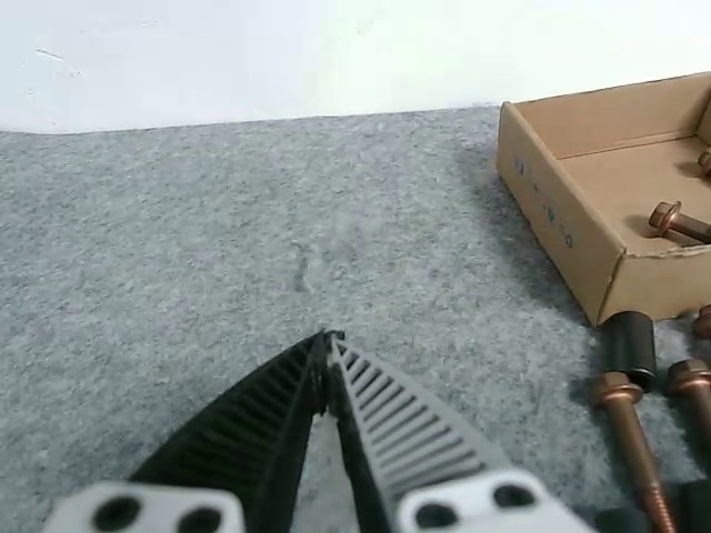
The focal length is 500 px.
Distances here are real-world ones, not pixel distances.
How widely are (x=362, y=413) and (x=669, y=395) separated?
0.175 meters

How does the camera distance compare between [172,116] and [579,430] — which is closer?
[579,430]

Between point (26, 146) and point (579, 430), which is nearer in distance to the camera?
point (579, 430)

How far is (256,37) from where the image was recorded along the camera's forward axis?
418 mm

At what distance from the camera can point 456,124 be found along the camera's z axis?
0.414 meters

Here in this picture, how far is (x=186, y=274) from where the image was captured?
314 millimetres

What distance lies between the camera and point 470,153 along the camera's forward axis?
0.379 m

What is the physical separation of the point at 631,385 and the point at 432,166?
0.214 meters

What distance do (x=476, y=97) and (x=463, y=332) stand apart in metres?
0.260

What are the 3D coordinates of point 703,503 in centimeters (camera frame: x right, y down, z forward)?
(11.9, 8.1, 17.0)

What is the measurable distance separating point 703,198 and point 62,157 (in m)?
0.504

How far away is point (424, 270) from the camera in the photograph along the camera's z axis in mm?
291

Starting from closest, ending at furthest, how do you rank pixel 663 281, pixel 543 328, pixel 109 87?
pixel 663 281
pixel 543 328
pixel 109 87

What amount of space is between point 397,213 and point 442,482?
262 millimetres

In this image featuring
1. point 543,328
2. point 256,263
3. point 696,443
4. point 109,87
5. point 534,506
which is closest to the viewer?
point 534,506

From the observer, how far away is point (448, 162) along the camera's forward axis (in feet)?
1.224

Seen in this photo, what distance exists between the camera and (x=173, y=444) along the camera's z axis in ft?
0.299

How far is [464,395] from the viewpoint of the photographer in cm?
22.7

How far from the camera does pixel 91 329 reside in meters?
0.288

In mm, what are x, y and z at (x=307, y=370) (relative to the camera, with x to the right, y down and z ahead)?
(-11, 24, 117)

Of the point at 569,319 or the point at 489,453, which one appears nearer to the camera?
the point at 489,453

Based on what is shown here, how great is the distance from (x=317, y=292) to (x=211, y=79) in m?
0.263

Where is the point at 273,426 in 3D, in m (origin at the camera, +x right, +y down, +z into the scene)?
(-0.016, 0.031, 0.098)
